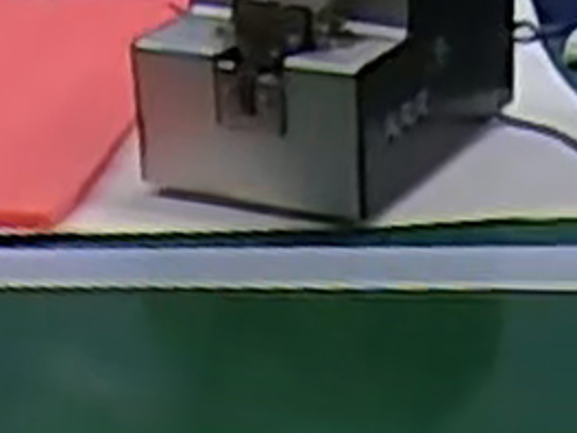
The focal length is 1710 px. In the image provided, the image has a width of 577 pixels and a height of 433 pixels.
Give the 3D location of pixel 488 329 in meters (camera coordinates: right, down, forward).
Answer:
(0.153, 0.087, 1.309)

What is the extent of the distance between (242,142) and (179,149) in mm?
38

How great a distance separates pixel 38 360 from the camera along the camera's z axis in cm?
126.3

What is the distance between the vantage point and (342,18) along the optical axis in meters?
0.816

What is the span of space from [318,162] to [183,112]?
8.0cm

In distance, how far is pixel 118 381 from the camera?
1282 mm

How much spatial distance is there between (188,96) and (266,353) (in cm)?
48.7

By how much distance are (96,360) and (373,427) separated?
21.7 centimetres

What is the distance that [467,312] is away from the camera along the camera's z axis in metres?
1.303

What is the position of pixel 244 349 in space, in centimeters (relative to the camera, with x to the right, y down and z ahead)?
(-3.3, 10.0, 129.5)

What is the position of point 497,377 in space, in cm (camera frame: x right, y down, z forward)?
(16.0, 12.3, 130.9)

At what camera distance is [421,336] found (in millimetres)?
1310

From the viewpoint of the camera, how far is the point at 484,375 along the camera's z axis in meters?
1.309

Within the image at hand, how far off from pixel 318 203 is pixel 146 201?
0.097 meters

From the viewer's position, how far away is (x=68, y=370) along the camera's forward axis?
127.1cm

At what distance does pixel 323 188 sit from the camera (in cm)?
80.3

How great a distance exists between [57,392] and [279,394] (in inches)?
6.58

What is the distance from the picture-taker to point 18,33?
3.697 feet
